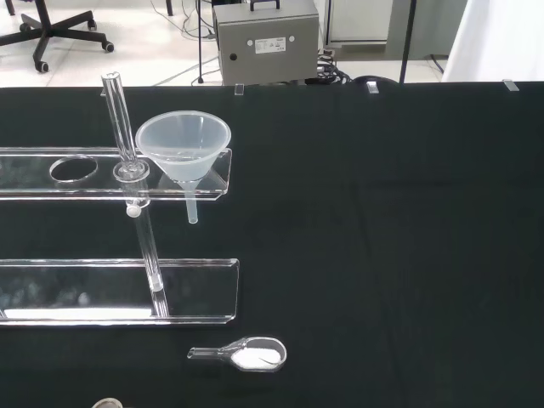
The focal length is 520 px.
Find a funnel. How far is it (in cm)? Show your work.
Location: (185, 140)
Edge pixels: (167, 174), (229, 131)
Apparent size = sqrt((229 - 167)^2 + (174 - 131)^2) = 75 px
Real size: about 7.3 cm
Distance = focal length * real size / apparent size = 520 * 7.3 / 75 = 50.6 cm
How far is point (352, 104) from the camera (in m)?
1.004
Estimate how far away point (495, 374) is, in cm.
55.9
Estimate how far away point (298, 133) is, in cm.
92.6
